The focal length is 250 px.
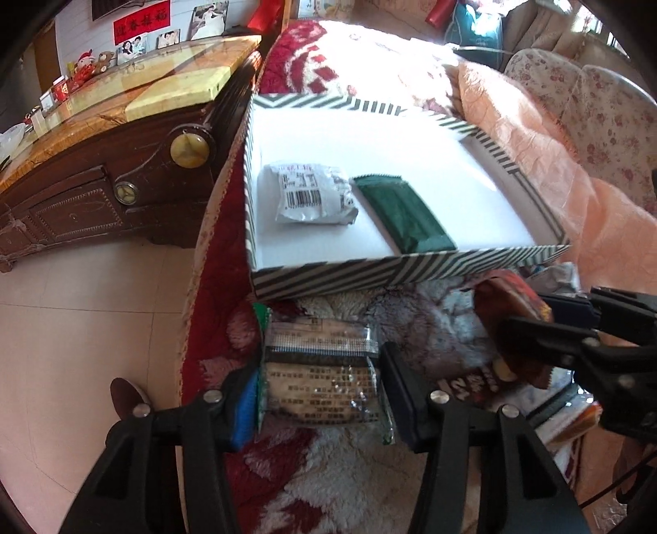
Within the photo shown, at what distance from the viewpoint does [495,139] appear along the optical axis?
0.845 ft

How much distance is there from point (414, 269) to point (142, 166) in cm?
52.5

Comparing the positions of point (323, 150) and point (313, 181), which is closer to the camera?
point (313, 181)

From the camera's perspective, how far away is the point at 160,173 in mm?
395

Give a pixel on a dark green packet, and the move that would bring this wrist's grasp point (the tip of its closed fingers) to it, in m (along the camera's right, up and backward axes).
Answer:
(404, 216), offset (0.059, 0.084, -0.047)

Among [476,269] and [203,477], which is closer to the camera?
[203,477]

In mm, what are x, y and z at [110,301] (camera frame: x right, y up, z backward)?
(-592, -52, -507)

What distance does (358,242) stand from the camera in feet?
0.555

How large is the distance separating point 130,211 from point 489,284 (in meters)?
0.668

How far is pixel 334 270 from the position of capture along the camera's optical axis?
0.403ft

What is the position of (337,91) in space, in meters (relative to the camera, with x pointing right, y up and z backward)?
(0.016, 0.256, -0.267)

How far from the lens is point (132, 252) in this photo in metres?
0.581

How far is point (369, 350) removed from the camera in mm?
107

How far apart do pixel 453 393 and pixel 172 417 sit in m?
0.141

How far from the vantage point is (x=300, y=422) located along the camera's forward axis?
87mm

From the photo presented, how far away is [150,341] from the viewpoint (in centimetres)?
48.8

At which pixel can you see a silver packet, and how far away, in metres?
(314,199), 0.157 metres

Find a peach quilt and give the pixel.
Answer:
(595, 214)

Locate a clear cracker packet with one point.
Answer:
[320,388]

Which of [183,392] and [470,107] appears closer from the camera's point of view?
[183,392]

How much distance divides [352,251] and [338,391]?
0.097 meters

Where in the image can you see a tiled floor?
[82, 329]

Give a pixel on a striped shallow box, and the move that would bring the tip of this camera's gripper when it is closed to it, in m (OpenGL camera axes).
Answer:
[328,277], offset (0.002, 0.037, 0.003)
